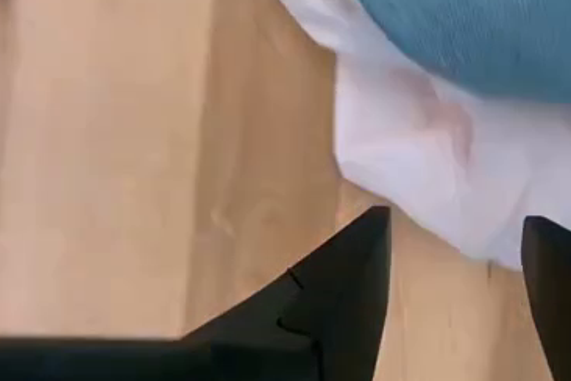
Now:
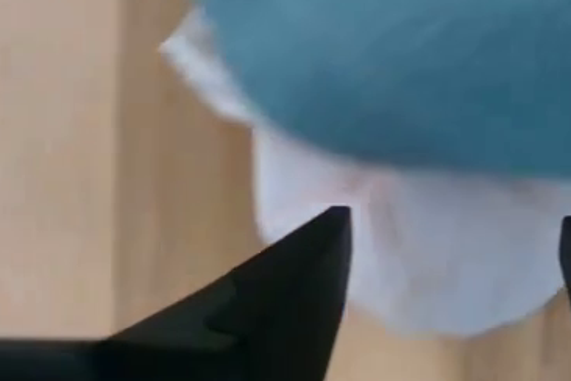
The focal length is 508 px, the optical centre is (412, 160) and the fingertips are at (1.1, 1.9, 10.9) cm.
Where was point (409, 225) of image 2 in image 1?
[478, 160]
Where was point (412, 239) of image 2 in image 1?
[486, 171]
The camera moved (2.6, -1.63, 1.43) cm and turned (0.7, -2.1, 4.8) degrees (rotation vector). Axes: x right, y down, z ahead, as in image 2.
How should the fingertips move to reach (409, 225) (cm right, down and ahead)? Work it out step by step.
Same point in image 1: (478, 160)
Lens distortion: small
Without the rotation = (478, 160) rotated by (-0.7, 2.1, -4.8) degrees = (497, 160)
Parallax in x = 497 - 409 = 88 px
Pixels from centre = 497 - 412 = 85 px
Depth = (focal length * move right - pixels from centre * move ahead) / parallax = (508 * 2.6 - 85 * 1.43) / 88 = (1320.8 - 121.55) / 88 = 1199.25 / 88 = 13.6 cm
Right of the camera = (x - centre x) * depth / focal length = (409 - 412) * 13.6 / 508 = -0.1 cm
Down from the camera = (y - centre y) * depth / focal length = (225 - 160) * 13.6 / 508 = 1.7 cm
From the fingertips = (right, down, depth) - fingertips = (-0.1, 1.7, 13.6) - (1.1, 1.9, 10.9) = (-1.2, -0.2, 2.7) cm
Between the fingers? no
